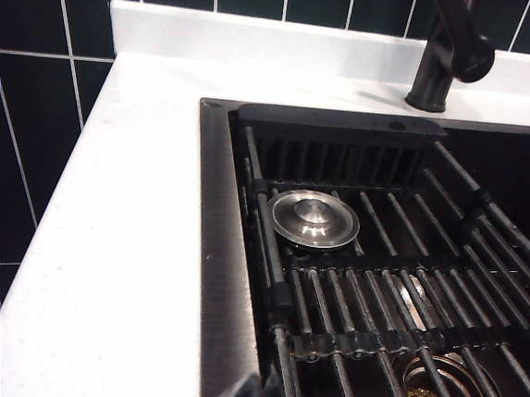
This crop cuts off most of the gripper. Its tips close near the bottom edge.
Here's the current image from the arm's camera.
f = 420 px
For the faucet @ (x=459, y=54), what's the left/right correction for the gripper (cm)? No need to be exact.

15 cm to the right or so.

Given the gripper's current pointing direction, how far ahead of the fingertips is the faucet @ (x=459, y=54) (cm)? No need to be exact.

36 cm.

